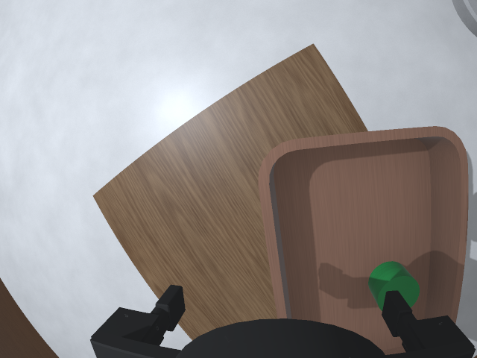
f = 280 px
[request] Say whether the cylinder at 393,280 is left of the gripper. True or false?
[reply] False
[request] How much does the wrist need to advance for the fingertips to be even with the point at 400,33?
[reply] About 12.8 cm, forward only.
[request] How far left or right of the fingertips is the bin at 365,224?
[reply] It's 6.7 cm right.
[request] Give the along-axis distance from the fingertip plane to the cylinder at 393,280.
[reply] About 9.3 cm, forward only.
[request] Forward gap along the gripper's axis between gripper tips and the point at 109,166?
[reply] 13.0 cm more.
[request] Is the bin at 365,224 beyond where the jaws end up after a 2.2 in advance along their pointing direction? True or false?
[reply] True
